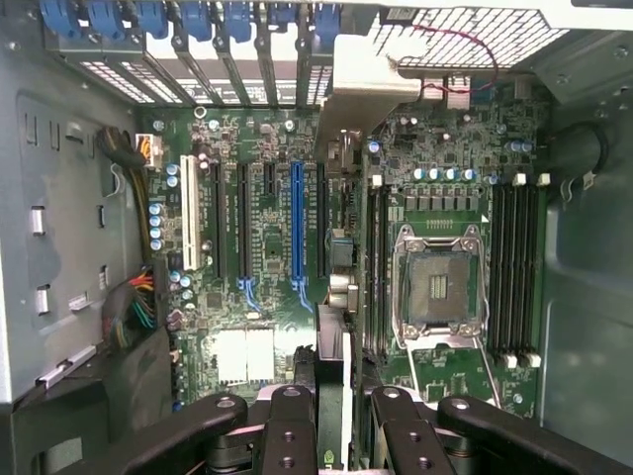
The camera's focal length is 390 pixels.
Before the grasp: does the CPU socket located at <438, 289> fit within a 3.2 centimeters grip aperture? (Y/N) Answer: N
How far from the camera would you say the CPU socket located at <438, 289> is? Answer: That's 32.1 centimeters.
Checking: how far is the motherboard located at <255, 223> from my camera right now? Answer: Maybe 30.9 centimeters.
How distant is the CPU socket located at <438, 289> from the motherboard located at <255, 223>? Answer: Somewhere around 15.9 centimeters.
